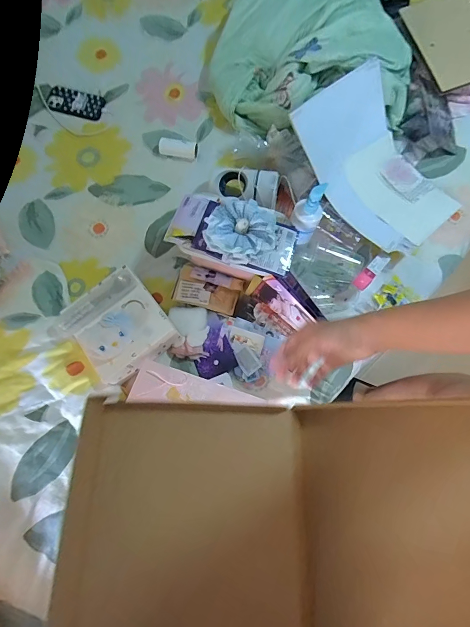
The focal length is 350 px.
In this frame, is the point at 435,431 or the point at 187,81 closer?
the point at 435,431

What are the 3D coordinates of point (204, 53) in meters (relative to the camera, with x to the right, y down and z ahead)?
(-0.091, -0.776, 1.043)

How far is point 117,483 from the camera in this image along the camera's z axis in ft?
1.368

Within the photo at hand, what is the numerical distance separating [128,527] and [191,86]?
1.122 meters

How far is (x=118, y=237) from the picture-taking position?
94.0 cm

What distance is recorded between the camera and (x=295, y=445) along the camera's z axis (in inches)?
19.31

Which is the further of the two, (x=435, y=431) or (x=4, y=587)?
(x=4, y=587)

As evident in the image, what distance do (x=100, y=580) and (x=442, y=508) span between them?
1.324 ft

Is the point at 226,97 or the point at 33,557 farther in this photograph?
the point at 226,97

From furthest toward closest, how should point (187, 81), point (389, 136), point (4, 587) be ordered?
1. point (187, 81)
2. point (389, 136)
3. point (4, 587)

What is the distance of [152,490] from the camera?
1.432 feet

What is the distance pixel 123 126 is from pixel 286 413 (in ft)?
3.062

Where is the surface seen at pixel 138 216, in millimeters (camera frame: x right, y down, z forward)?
(-259, -261, 943)

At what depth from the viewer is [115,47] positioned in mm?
1055

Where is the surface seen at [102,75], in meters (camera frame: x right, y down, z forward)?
(-0.396, -0.709, 1.043)

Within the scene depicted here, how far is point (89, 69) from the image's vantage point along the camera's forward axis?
3.444ft

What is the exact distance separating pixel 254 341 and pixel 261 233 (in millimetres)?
264

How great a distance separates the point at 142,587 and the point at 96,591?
0.052 m

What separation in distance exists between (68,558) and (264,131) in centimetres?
102.8

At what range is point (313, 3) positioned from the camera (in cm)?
92.9

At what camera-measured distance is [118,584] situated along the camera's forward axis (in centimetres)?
37.7

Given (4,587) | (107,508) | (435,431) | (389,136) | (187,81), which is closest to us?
(107,508)

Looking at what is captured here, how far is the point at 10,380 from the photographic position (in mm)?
753
